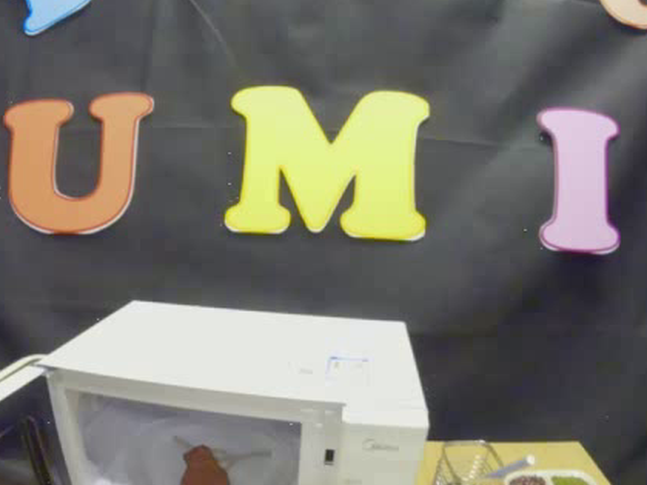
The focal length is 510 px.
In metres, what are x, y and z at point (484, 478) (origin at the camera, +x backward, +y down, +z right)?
(-0.553, 0.340, 0.220)

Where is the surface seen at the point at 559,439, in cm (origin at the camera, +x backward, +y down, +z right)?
(-87.0, 44.4, 50.8)

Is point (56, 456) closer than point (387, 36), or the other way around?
point (56, 456)

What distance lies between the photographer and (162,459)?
0.584m

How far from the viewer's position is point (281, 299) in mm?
885

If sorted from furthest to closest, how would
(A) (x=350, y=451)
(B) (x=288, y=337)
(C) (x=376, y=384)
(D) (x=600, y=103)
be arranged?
1. (D) (x=600, y=103)
2. (B) (x=288, y=337)
3. (C) (x=376, y=384)
4. (A) (x=350, y=451)

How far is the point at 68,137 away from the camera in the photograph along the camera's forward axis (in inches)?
33.28

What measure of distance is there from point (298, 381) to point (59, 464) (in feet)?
0.991

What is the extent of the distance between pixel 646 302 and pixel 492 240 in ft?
1.232

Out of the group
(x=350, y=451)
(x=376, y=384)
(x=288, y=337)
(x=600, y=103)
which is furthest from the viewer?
(x=600, y=103)

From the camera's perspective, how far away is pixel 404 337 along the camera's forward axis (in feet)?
2.063

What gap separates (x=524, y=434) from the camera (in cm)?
87.3

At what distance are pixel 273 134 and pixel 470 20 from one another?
0.463 metres

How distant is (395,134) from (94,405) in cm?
69.4

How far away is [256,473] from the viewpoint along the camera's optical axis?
0.577m

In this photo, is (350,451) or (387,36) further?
(387,36)

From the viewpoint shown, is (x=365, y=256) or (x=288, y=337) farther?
(x=365, y=256)

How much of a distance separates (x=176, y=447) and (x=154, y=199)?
50.2 centimetres

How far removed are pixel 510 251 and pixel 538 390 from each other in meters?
0.316

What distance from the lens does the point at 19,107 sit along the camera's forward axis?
0.829m

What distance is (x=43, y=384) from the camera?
1.441ft

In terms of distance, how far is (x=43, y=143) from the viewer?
0.841 meters

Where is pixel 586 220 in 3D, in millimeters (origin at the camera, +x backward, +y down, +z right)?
(-839, -63, 495)
